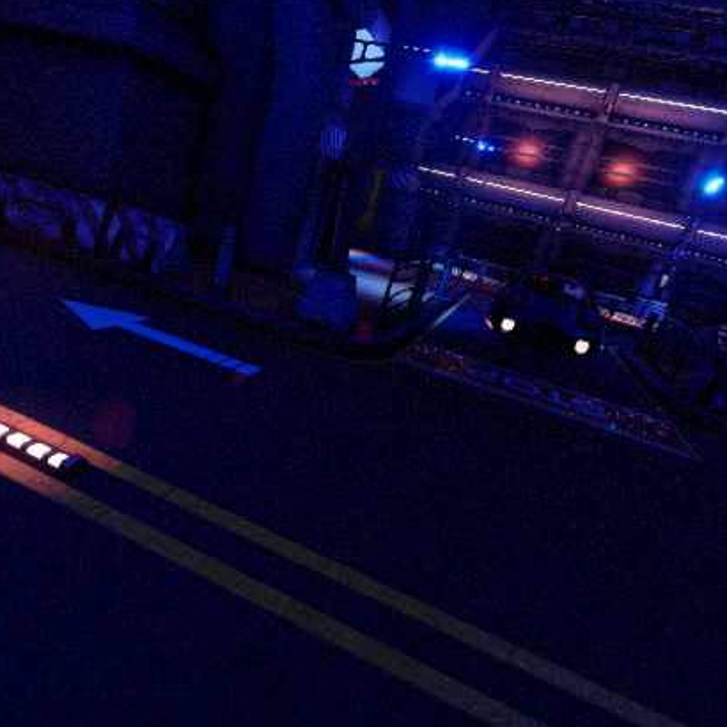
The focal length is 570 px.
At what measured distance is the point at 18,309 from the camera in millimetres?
6214

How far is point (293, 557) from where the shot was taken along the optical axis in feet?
11.4

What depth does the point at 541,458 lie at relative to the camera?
6.50 metres

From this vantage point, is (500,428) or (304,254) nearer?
(500,428)

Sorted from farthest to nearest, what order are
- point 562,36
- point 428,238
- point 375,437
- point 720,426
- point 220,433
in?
point 428,238
point 562,36
point 720,426
point 375,437
point 220,433

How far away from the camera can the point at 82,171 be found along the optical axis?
10.1m

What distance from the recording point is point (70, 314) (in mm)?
6554

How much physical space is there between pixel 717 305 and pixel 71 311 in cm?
2876

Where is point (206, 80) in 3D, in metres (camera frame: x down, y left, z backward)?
(-5.90, 3.32, -11.43)

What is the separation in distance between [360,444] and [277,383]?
142cm

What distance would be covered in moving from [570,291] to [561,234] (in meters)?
17.4

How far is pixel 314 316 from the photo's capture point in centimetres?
879

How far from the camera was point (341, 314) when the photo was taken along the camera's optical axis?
8711mm

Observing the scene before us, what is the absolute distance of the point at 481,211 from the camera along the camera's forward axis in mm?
29384

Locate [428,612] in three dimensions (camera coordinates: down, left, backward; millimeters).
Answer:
(1447, -351, -3393)

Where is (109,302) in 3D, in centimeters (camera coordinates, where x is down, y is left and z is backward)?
(-86, 358, -752)

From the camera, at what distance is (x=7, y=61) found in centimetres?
1004

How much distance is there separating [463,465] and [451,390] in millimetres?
2501

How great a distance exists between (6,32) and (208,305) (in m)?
7.08

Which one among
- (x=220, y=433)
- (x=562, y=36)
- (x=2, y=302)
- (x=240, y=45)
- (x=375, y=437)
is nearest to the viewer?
(x=220, y=433)

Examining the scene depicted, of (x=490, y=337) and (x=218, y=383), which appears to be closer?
(x=218, y=383)

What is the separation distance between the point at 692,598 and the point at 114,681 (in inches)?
162
